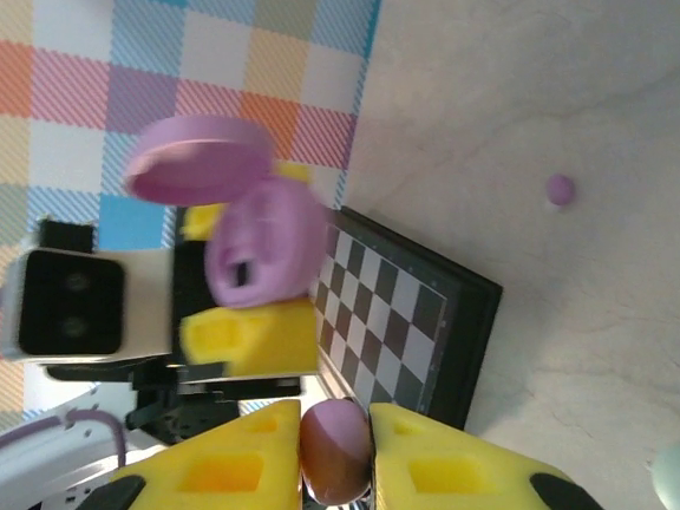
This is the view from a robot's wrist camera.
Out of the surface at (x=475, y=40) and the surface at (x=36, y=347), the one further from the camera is the surface at (x=475, y=40).
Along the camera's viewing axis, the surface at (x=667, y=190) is 27 centimetres out.
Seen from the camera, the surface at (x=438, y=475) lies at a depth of 7 centimetres.
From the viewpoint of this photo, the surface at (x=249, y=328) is 15 centimetres away.
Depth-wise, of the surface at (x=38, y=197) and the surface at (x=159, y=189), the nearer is the surface at (x=159, y=189).
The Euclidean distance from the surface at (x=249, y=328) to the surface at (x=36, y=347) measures 8 centimetres.
